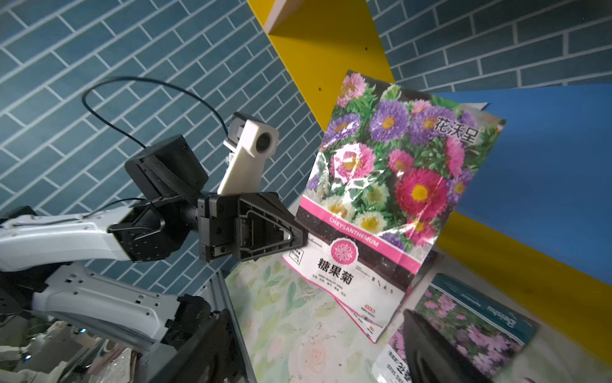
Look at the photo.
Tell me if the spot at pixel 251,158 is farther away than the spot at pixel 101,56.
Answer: No
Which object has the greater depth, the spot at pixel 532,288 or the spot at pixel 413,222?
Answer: The spot at pixel 532,288 is the farther one.
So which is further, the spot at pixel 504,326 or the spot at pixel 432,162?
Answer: The spot at pixel 504,326.
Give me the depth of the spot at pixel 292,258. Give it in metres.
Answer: That's 0.212m.
